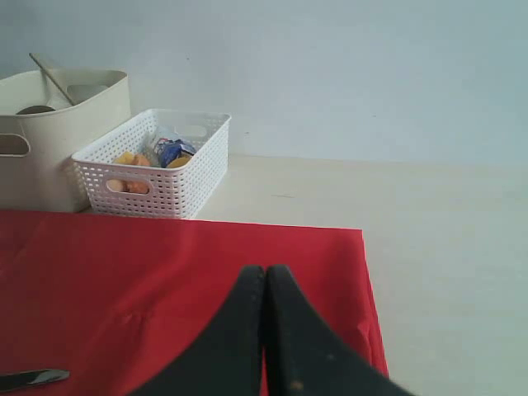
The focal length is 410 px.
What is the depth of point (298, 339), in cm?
7.8
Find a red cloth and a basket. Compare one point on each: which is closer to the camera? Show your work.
Red cloth: at (107, 296), depth ≈ 39.2 cm
Basket: at (180, 190), depth ≈ 48.1 cm
Compare the depths: 39.2 < 48.1
Closer to the camera: red cloth
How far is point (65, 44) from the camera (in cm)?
66.9
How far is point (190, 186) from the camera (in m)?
0.50
